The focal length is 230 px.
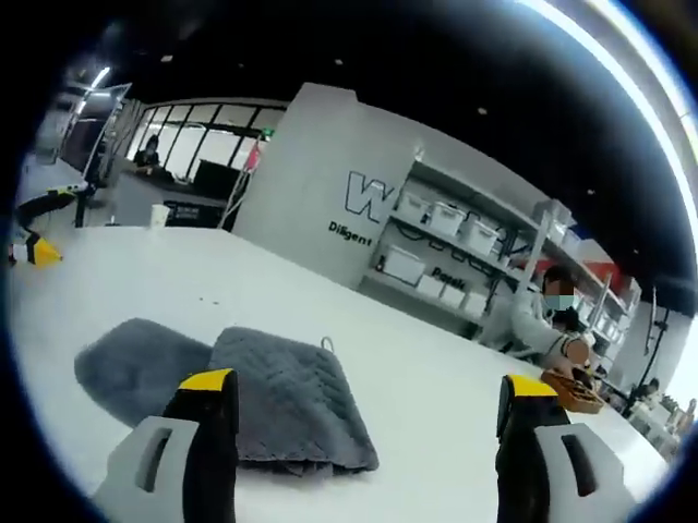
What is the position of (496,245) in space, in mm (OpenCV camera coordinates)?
(1656, -322, 2468)

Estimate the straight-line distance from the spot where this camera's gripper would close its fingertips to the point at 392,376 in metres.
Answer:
0.34

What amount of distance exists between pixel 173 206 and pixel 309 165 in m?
1.61

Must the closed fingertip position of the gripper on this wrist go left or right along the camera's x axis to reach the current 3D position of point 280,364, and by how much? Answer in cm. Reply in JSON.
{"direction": "left", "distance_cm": 10.0}

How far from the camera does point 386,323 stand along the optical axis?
72.7cm

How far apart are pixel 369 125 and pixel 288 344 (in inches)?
112.55

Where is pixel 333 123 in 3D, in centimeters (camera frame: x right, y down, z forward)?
(-34.4, -182.7, 240.7)

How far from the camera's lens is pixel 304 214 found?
259.3 centimetres

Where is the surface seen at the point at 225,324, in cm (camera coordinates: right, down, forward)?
(-23.6, 9.1, 34.5)

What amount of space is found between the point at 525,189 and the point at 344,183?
2.36 meters

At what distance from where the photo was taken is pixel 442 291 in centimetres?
220.1

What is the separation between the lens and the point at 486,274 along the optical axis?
2.49 metres

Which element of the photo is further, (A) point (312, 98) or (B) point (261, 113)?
(B) point (261, 113)

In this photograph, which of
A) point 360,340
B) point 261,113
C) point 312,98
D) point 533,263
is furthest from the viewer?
point 261,113

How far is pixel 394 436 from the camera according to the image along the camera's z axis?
0.26 metres

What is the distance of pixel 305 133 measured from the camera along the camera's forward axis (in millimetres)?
2417

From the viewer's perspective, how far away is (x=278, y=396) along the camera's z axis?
184mm

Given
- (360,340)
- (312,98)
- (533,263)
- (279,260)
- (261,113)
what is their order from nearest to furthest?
(360,340) < (279,260) < (533,263) < (312,98) < (261,113)

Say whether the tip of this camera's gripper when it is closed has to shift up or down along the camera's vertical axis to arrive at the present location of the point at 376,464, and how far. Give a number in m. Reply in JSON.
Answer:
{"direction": "down", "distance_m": 0.140}

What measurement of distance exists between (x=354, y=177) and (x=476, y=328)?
2.32 meters

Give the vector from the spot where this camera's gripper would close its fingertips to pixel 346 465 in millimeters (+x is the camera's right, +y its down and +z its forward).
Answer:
(-25, 124, 30)

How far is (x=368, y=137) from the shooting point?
96.01 inches

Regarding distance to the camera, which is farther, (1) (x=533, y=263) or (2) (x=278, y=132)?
(2) (x=278, y=132)

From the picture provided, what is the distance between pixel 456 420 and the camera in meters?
0.33

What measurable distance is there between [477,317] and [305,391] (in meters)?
2.28

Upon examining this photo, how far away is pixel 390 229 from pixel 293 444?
8.254 feet

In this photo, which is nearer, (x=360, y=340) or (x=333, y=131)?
(x=360, y=340)
